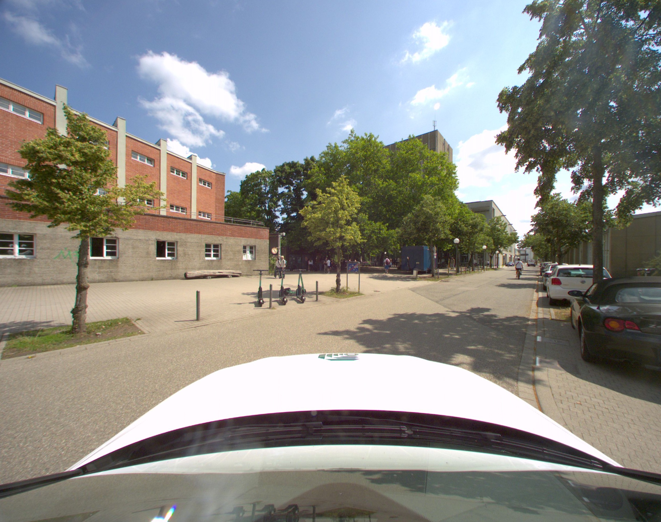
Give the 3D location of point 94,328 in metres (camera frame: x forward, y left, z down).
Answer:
(5.64, 5.49, 1.55)

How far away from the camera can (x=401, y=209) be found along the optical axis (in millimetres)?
30839

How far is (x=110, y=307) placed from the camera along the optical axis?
7.98m

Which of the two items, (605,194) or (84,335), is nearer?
(84,335)

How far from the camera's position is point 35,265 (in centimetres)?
1179

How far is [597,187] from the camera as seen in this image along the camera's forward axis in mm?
6694

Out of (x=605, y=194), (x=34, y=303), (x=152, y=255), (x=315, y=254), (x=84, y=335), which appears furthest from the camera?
(x=315, y=254)

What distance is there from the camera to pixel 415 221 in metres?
22.8

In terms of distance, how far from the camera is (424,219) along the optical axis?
21.9m

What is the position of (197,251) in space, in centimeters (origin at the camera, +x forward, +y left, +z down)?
(1736, 965, -55)

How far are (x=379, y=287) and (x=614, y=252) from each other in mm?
18109

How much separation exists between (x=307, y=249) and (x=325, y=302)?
22.3 meters

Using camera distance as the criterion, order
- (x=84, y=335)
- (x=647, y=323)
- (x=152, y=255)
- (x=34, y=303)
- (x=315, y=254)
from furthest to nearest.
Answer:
(x=315, y=254) > (x=152, y=255) > (x=34, y=303) > (x=84, y=335) > (x=647, y=323)

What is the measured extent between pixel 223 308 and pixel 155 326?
2.15 m

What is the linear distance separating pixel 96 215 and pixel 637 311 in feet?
31.0

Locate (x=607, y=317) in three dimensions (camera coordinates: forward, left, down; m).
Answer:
(3.39, -3.74, 0.78)

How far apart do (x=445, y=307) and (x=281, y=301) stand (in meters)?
5.99

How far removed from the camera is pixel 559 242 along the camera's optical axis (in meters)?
17.5

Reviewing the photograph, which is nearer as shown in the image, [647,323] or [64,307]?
[647,323]

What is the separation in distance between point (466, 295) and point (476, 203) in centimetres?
7340

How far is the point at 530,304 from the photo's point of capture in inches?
362

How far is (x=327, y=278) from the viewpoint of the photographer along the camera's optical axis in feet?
66.6

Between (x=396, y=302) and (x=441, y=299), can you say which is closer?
(x=396, y=302)
